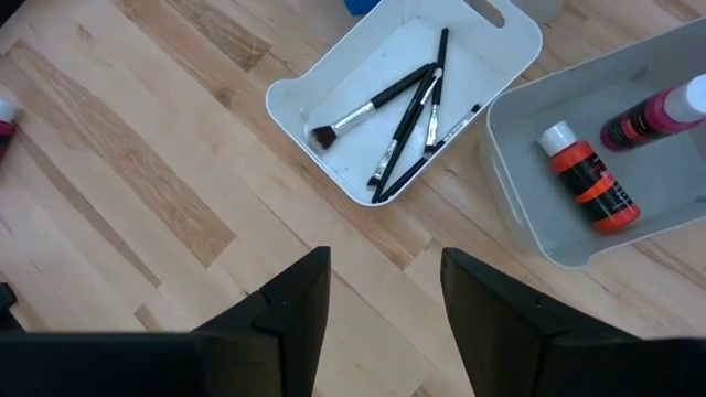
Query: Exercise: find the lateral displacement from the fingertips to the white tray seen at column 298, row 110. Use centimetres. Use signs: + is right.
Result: -6.4
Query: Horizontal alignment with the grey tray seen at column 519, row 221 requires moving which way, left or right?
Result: right
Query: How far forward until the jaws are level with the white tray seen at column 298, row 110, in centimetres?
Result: 25.7
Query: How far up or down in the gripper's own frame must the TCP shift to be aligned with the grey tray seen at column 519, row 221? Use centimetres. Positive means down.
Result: 5.8
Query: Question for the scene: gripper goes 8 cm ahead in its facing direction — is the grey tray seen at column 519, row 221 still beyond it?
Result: yes
